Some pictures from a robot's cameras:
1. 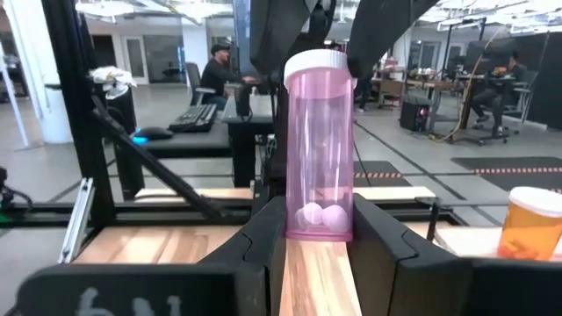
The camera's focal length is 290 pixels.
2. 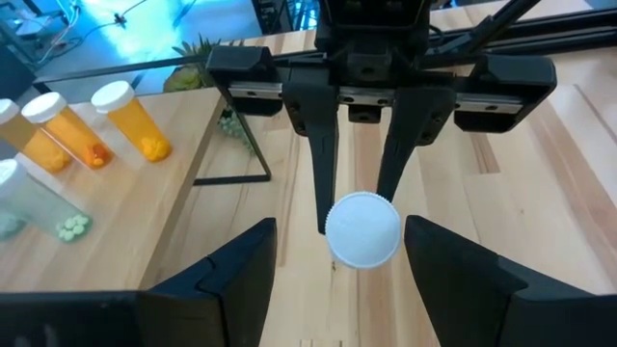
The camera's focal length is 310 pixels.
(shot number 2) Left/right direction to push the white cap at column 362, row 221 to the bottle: left.
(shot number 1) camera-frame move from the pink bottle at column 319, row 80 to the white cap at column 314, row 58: 0.1 centimeters to the left, 0.8 centimeters up and 0.1 centimeters forward
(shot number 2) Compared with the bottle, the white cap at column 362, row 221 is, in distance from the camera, closer.
